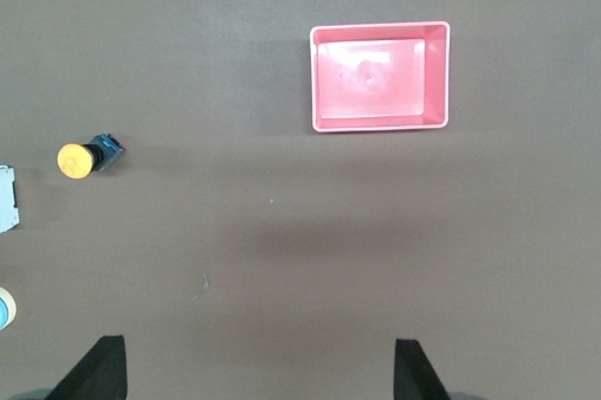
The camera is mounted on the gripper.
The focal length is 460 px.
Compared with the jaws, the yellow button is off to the left.
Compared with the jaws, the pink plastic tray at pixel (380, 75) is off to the right.
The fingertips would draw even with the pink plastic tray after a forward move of 16 inches.
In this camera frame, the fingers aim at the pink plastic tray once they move up.
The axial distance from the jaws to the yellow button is 13 inches.
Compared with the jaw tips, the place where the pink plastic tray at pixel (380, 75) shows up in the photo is higher.
